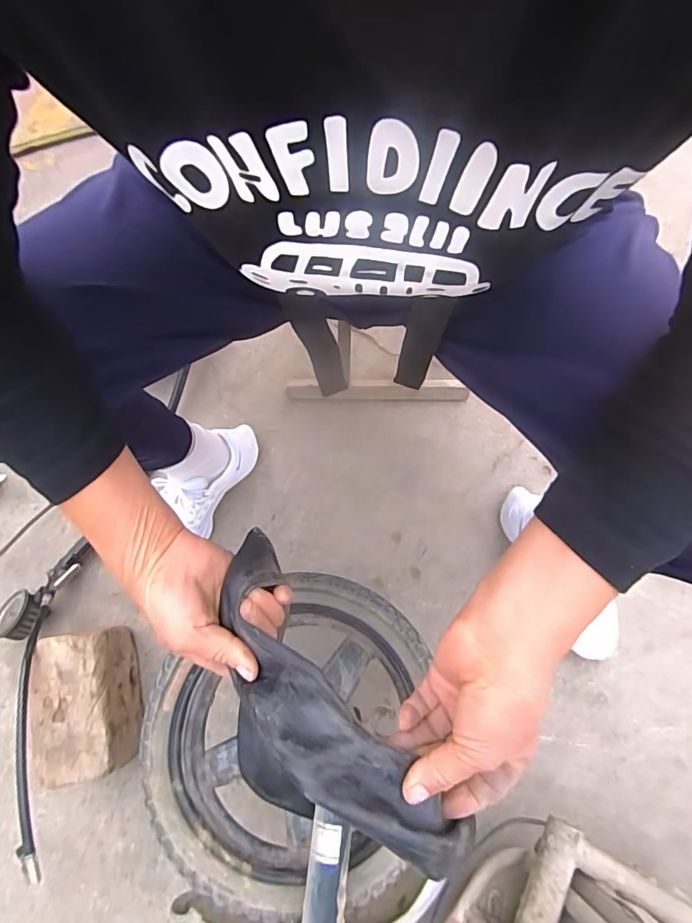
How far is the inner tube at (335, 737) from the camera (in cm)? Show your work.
Endpoints: (224, 578), (443, 878)
Actual span ~ 25.6 cm
Span in pixels = sqrt((443 - 224)**2 + (878 - 578)**2) = 371 px
Focal length ~ 480 px
Distance from the camera = focal length * actual span / span in pixels = 480 * 25.6 / 371 = 33.1 cm
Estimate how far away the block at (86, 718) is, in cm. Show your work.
Endpoints: (82, 631), (82, 783)
Actual span ~ 22.0 cm
Span in pixels = 783 - 631 = 152 px
Distance from the camera = focal length * actual span / span in pixels = 480 * 22.0 / 152 = 69.5 cm
